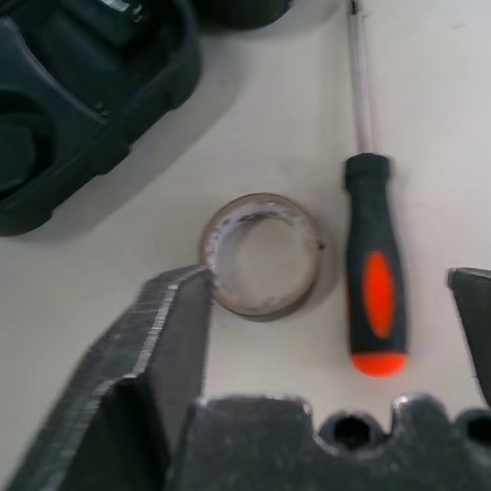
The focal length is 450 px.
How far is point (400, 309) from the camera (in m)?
0.17
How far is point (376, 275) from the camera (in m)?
0.17
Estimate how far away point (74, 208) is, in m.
0.20
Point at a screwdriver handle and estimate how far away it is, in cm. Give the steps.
Position in the image: (374, 270)
Edge pixels: (370, 153), (380, 375)
Apparent size = √((380 − 370)² + (375 − 153)²) = 222 px
Real size ≈ 9.2 cm
Distance = focal length × real size ÷ apparent size = 450 × 9.2 ÷ 222 = 18.6 cm
